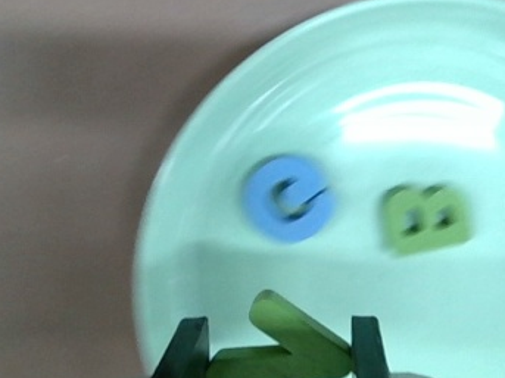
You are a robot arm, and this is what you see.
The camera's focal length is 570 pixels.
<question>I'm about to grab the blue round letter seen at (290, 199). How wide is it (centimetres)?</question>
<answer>3.0 cm</answer>
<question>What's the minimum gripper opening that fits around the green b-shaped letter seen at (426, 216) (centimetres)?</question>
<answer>3.2 cm</answer>
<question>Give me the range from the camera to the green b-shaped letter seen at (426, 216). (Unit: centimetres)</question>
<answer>20.4 cm</answer>
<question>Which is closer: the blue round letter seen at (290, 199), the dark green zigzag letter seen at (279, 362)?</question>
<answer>the dark green zigzag letter</answer>
